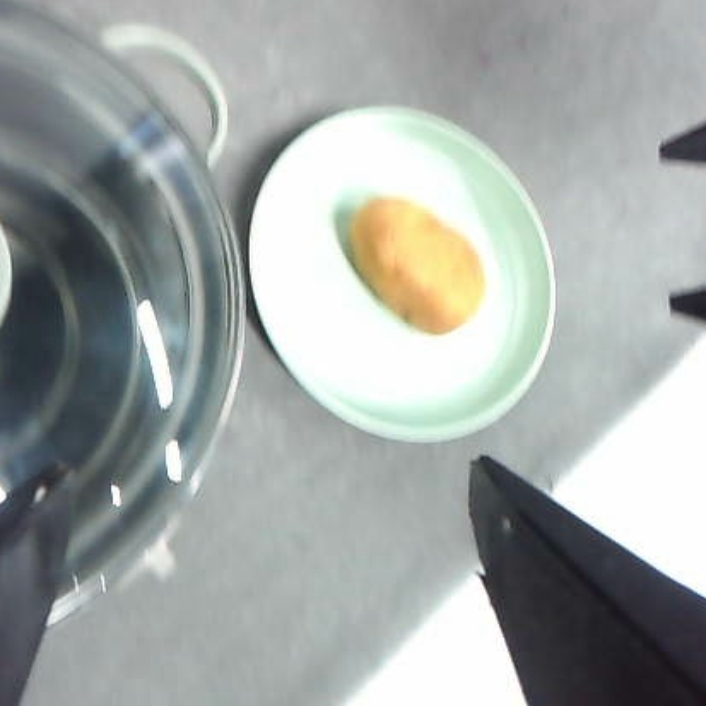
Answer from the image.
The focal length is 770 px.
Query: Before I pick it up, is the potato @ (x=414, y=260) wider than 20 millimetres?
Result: yep
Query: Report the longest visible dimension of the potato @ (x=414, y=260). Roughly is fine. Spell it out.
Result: ninety millimetres
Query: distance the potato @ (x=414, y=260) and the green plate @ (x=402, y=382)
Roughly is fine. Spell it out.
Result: seventy-seven millimetres
